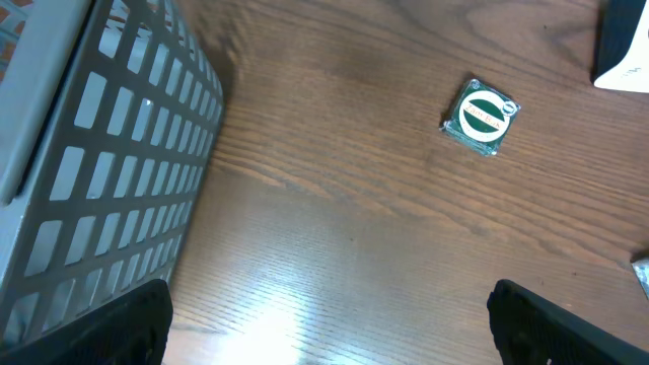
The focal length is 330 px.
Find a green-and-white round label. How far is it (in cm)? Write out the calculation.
Position in the image: (485, 111)
Opposite edges: (461, 104), (507, 127)
Size in the image = √((507 − 461)² + (127 − 104)²) = 51 px
Physical size ≈ 5.6 cm
Distance from the camera = focal length × physical size / size in the image = 330 × 5.6 / 51 = 36.2 cm
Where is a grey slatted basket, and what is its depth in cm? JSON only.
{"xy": [95, 216], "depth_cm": 18.6}
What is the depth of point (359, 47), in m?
0.389
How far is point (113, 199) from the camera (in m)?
0.199
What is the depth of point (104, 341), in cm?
7.3
